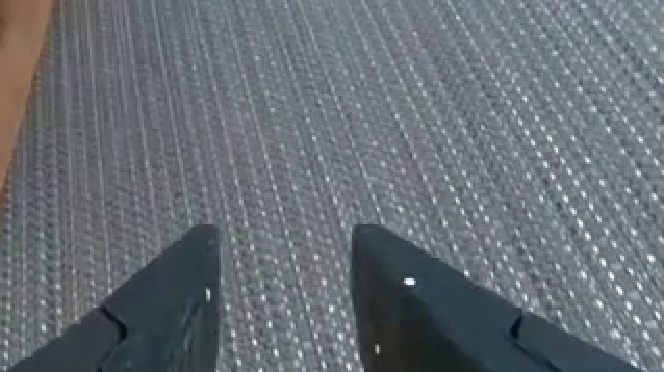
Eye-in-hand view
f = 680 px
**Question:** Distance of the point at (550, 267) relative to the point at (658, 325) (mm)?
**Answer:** Approx. 36 millimeters

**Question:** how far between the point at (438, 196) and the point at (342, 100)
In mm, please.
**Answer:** Approx. 62 millimeters

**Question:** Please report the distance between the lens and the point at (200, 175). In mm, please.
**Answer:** Approx. 287 millimeters

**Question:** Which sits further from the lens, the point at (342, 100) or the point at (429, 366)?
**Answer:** The point at (342, 100)

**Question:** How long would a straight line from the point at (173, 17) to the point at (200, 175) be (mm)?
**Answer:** Approx. 104 millimeters

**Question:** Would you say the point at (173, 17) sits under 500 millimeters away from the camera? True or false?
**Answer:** True

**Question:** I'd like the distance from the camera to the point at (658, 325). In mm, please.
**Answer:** Approx. 248 millimeters

